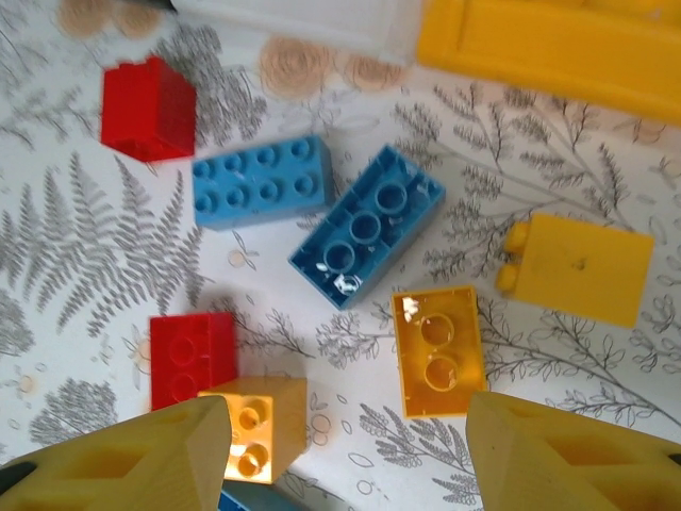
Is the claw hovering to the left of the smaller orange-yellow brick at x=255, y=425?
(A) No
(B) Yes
(A)
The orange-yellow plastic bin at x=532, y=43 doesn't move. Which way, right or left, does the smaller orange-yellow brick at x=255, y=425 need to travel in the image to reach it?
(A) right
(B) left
(A)
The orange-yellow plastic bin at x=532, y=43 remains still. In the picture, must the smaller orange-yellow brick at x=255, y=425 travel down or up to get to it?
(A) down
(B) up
(B)
